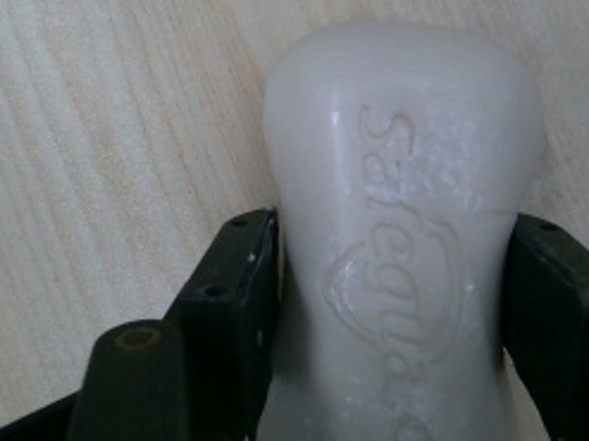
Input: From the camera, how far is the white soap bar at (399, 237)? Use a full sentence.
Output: In this image, the depth of the white soap bar at (399, 237) is roughly 7.3 centimeters.
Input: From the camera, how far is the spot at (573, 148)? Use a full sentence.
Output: In this image, the depth of the spot at (573, 148) is roughly 11.3 centimeters.
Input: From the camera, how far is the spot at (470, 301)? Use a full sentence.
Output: In this image, the depth of the spot at (470, 301) is roughly 7.5 centimeters.
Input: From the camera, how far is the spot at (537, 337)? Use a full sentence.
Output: In this image, the depth of the spot at (537, 337) is roughly 7.5 centimeters.
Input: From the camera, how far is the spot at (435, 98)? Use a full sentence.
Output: In this image, the depth of the spot at (435, 98) is roughly 7.4 centimeters.
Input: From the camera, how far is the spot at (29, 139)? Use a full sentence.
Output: In this image, the depth of the spot at (29, 139) is roughly 11.7 centimeters.
